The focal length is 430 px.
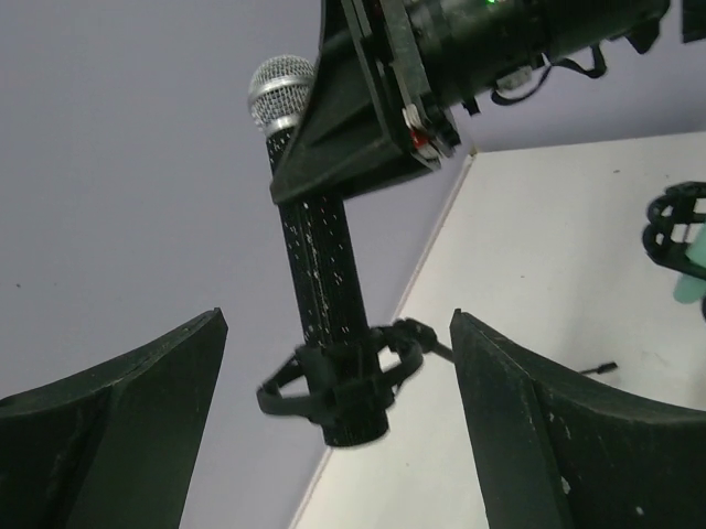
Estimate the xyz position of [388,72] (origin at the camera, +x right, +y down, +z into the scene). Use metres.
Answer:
(0.017, -0.099, 0.216)

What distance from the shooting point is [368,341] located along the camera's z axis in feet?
0.827

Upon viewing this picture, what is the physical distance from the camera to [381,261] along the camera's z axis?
0.760 metres

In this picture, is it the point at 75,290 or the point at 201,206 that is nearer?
the point at 75,290

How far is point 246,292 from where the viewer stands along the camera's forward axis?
1.959 feet

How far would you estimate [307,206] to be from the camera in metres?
0.248

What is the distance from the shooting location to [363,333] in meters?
0.253

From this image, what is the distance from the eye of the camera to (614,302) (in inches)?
21.80

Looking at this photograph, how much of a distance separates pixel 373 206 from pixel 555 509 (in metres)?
0.678

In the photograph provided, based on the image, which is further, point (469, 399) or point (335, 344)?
point (335, 344)

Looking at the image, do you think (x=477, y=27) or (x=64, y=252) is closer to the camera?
(x=477, y=27)

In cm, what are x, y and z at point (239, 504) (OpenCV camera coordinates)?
(-16.9, 34.1, 62.3)

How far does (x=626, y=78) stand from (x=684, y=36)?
557mm

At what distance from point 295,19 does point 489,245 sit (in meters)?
0.459

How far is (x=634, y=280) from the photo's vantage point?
55.2 centimetres

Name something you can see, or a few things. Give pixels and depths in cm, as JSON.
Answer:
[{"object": "black spider-shaped cradle", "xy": [343, 386], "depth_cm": 23.4}]

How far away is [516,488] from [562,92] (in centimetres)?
76.3

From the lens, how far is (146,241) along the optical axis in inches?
19.82
